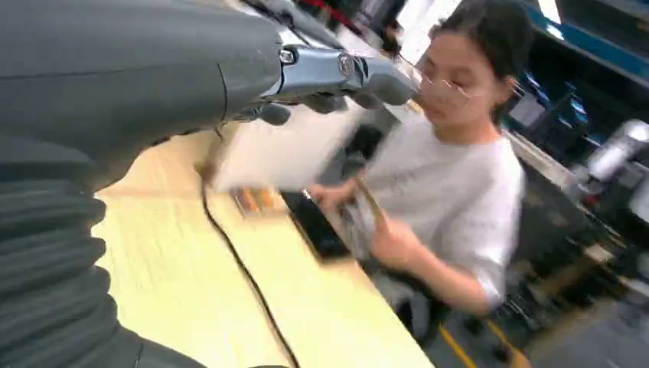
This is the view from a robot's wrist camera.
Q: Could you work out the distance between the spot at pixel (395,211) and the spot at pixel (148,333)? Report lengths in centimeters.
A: 54.2 cm.
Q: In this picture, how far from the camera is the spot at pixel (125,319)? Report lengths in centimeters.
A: 29.8 cm.
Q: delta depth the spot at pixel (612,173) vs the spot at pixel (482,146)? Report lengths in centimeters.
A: 77.7 cm.
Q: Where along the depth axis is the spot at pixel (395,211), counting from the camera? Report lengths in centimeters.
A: 73.5 cm.
